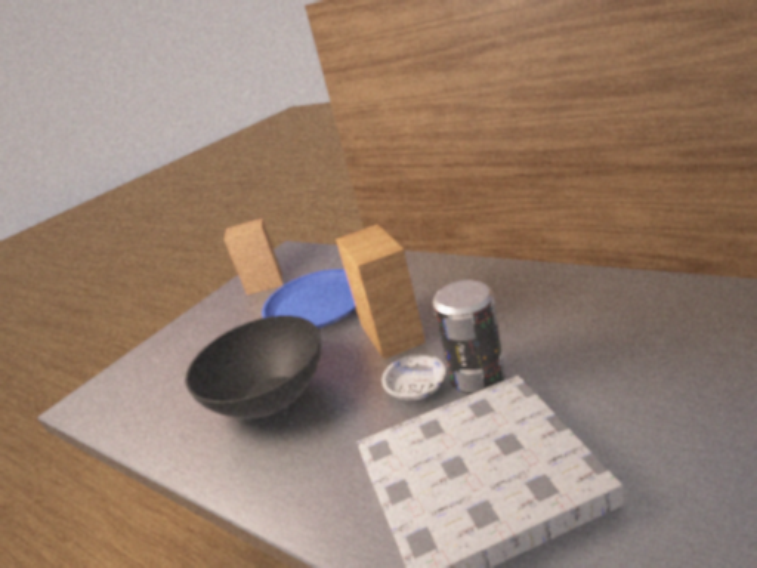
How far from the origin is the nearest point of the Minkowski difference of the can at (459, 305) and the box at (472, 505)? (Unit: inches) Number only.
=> 0.6
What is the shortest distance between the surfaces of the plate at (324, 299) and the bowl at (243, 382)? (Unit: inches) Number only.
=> 2.1
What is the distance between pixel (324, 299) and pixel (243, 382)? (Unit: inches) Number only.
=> 8.6
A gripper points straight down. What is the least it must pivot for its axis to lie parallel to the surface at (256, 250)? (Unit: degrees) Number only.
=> 0
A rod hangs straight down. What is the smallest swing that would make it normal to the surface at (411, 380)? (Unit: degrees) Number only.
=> 0
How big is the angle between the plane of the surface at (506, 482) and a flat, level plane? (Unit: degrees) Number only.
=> 0
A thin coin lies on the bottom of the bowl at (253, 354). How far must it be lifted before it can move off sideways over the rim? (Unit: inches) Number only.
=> 2.6
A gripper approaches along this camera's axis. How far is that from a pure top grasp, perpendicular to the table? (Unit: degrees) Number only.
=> 62
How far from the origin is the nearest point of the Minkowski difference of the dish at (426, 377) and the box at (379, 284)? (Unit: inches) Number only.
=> 1.3
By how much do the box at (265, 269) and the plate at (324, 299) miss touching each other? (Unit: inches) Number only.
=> 1.5
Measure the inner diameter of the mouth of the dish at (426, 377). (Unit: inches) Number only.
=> 2.8
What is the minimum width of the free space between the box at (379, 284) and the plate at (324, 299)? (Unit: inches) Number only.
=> 1.0
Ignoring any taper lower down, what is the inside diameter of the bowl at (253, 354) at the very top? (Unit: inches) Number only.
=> 6.7
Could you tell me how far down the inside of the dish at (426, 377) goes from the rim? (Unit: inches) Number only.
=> 0.6
